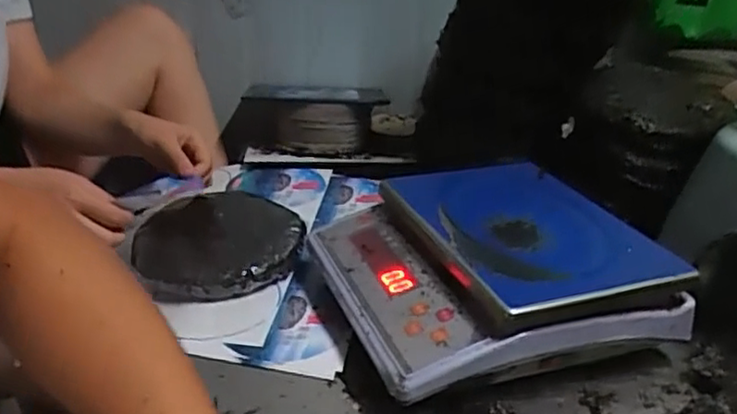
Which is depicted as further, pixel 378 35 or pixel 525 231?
pixel 378 35

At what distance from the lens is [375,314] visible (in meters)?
0.617

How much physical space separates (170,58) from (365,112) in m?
0.332

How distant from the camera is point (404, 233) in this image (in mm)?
689

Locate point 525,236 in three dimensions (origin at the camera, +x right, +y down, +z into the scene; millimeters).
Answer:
(155, 29, 651)

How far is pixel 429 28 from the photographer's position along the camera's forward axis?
2.675 feet

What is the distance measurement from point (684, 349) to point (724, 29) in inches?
26.14

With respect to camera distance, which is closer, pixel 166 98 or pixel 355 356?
pixel 355 356

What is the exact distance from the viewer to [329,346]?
0.643 meters

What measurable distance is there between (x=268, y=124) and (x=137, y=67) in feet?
0.839

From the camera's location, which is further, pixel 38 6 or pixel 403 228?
pixel 38 6

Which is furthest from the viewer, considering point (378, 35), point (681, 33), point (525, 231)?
point (681, 33)

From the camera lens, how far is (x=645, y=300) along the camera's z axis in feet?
1.965

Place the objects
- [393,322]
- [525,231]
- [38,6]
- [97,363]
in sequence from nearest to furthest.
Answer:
[97,363], [393,322], [525,231], [38,6]

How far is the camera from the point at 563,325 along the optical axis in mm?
568

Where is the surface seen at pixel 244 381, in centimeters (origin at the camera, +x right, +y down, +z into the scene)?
(-11.6, 16.3, 60.3)

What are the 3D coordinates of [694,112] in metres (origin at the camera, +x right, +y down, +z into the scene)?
(0.412, -0.120, 0.845)

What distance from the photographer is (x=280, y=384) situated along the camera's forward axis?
1.967 ft

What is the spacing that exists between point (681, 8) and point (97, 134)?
0.887 m

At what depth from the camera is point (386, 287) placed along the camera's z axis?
2.099 ft

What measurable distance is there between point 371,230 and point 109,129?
0.404 m

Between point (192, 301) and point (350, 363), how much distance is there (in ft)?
0.635

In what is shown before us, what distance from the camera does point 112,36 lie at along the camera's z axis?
1069 millimetres
